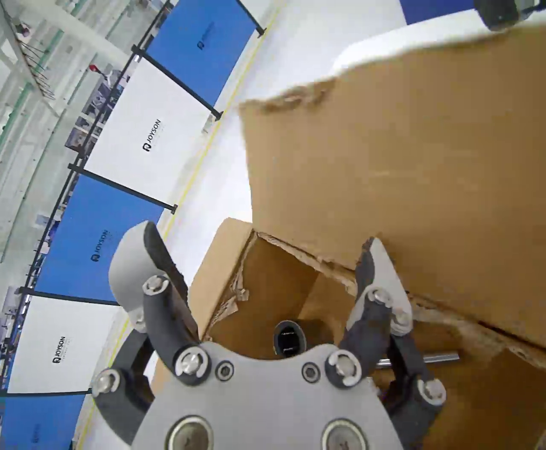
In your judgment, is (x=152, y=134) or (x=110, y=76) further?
(x=110, y=76)

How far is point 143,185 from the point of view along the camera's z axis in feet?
7.83

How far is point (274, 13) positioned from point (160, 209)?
3.18 m

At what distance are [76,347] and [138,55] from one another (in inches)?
135.85

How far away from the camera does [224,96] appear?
105.11 inches

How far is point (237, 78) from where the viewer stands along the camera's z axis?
8.873 ft

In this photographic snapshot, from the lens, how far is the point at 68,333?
223.6cm

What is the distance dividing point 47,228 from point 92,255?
0.50 m

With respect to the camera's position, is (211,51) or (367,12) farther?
(211,51)

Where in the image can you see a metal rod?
[444,357]

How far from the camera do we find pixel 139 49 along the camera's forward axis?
2.01 meters

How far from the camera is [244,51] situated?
2654 millimetres

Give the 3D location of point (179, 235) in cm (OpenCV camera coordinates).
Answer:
(-97.8, 7.5, 234.3)

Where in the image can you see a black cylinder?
(289, 338)

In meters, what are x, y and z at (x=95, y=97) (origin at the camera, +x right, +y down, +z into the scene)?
(-3.931, -3.072, 4.442)

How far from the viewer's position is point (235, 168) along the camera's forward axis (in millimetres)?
1978

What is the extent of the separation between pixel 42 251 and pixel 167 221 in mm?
1286

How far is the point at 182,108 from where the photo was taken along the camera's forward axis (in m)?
2.42

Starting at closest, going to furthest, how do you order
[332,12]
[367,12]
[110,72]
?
[367,12], [332,12], [110,72]
